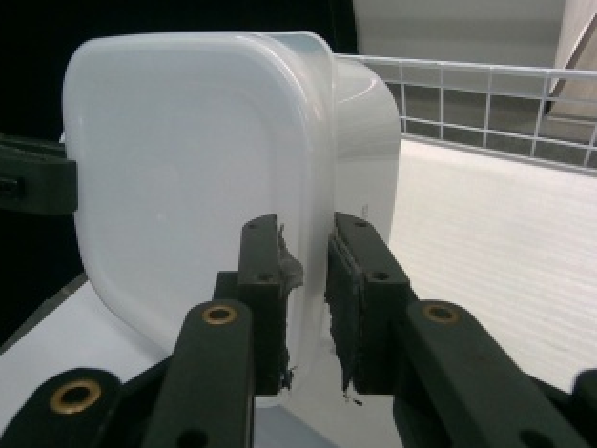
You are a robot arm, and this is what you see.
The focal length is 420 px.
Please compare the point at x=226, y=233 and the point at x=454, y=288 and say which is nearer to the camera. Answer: That's the point at x=226, y=233.
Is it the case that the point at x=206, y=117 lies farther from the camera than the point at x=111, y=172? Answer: no
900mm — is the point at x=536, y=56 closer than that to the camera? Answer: no
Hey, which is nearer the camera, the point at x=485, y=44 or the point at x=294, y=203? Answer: The point at x=294, y=203 is closer to the camera.
